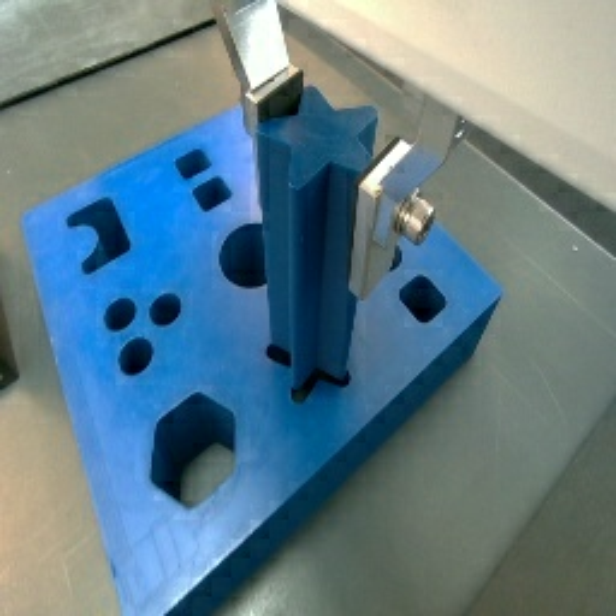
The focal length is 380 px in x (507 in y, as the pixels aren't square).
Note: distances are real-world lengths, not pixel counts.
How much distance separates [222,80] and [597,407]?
1.424 feet

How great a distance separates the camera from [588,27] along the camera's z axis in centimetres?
6.3

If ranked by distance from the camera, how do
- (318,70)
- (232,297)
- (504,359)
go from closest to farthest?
1. (232,297)
2. (504,359)
3. (318,70)

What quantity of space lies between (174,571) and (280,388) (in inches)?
3.08

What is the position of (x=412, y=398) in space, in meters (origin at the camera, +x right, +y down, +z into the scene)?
(0.066, 0.040, 0.220)

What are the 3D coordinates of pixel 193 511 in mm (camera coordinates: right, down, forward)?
(-49, 69, 169)

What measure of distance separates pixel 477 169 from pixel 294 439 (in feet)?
0.945

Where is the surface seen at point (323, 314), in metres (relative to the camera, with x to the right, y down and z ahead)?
(0.009, 0.002, 0.153)

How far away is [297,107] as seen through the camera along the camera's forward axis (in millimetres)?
131

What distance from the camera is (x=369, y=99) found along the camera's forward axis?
1.362 ft

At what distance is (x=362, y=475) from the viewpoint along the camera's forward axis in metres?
0.227

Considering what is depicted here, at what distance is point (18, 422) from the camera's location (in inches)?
9.80

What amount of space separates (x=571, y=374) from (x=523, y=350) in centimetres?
3.2

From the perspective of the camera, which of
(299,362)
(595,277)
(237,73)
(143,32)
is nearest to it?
(237,73)

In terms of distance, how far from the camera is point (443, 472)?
227mm

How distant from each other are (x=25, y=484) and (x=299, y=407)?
0.179 m

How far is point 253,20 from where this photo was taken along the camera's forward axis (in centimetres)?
11.7

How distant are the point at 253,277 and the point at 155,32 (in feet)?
1.168

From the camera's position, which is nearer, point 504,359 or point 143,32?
point 504,359

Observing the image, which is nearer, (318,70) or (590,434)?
(590,434)

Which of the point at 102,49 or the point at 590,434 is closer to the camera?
the point at 590,434

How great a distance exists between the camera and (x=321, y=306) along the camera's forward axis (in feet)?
0.494

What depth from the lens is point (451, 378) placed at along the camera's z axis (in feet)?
0.841
